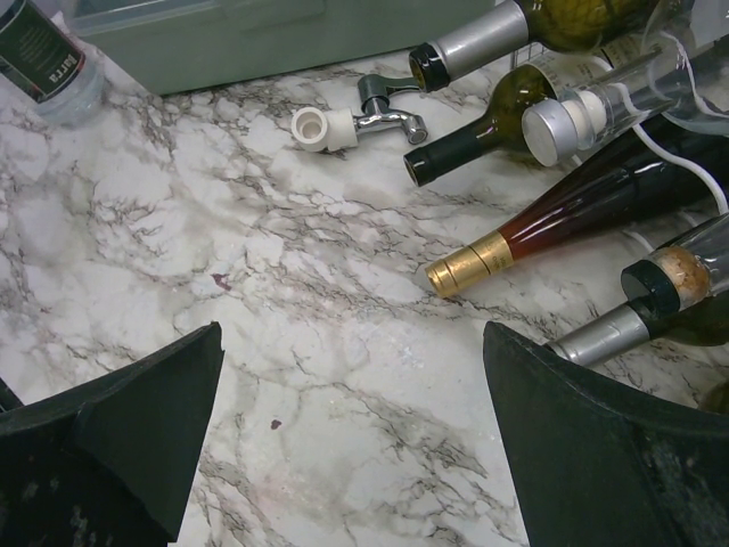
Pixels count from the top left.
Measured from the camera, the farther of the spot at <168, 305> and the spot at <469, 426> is the spot at <168, 305>.
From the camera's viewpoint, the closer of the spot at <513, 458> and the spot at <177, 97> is the spot at <513, 458>.
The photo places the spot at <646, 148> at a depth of 31 centimetres.
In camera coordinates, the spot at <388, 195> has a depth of 42 centimetres.
